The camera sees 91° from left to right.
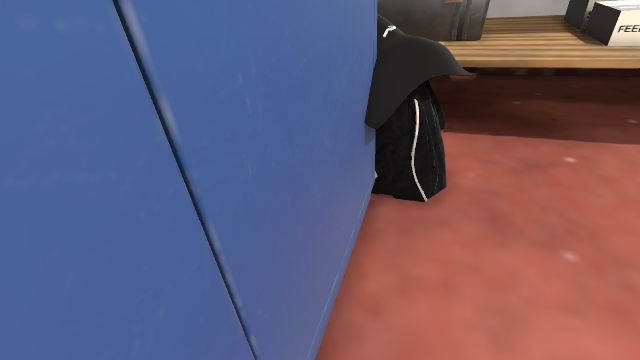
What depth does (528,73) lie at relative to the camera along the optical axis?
1229 mm

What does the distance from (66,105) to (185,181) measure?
59 millimetres

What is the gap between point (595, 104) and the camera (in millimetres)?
965

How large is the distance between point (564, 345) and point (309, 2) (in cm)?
49.3

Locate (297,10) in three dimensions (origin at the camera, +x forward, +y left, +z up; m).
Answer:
(0.223, 0.016, 0.120)

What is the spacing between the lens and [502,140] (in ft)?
2.732

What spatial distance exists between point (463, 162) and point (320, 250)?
555 mm

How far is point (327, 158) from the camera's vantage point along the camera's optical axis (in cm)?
33.0

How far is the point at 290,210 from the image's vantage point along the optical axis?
253 mm

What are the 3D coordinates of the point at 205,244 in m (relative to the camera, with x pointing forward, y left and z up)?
(0.157, 0.057, -0.032)

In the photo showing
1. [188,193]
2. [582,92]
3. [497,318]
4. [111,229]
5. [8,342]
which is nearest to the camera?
[8,342]

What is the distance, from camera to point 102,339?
0.110 metres

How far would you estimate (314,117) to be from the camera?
28.0 cm

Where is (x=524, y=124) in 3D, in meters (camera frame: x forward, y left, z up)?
(0.897, -0.583, 0.158)

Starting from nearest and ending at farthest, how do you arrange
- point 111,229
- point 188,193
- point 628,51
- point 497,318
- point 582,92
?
point 111,229
point 188,193
point 497,318
point 628,51
point 582,92

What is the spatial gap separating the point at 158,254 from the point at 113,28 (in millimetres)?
84

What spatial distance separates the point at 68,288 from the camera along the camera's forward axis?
97mm

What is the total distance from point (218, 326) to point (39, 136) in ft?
0.434

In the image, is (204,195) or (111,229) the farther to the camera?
(204,195)

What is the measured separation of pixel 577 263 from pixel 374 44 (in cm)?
46.9

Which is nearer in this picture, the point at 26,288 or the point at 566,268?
the point at 26,288

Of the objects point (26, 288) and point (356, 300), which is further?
point (356, 300)

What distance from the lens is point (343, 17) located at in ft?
1.065
